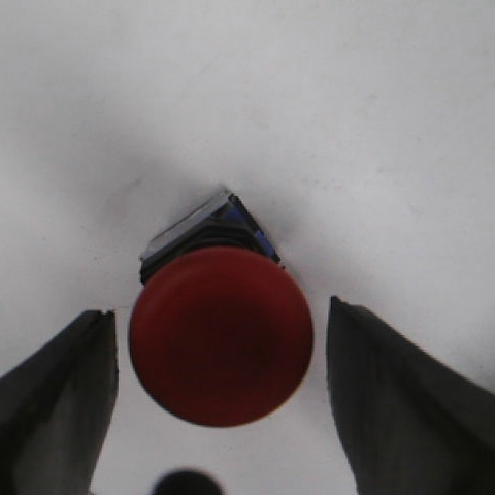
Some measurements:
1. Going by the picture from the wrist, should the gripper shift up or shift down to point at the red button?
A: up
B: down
A
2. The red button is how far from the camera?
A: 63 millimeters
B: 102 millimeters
B
